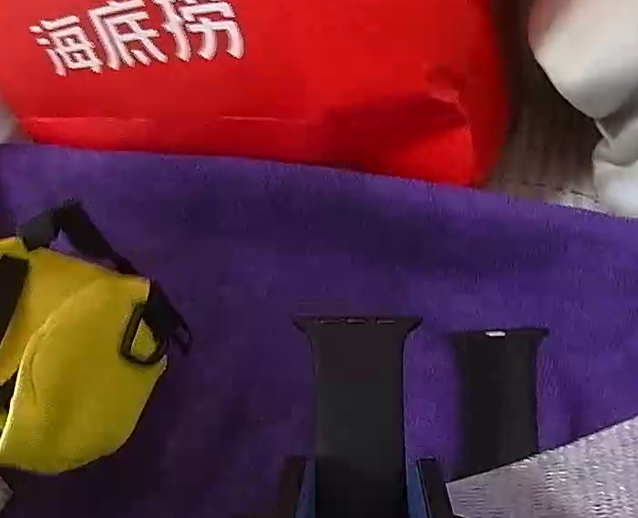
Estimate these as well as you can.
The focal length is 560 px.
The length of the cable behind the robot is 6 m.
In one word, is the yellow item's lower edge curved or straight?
Curved
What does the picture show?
A black gripper reaches over a purple cloth, with a yellow fabric item with black straps on the left and a red package with white Chinese characters at the top.
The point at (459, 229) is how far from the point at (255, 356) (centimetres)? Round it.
8
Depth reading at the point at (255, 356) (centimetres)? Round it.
18
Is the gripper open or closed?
The gripper looks closed.
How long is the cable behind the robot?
The cable behind the robot is 6 m long.
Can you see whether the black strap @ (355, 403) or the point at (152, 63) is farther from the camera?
point at (152, 63)
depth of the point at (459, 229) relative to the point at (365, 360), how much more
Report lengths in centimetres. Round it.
4
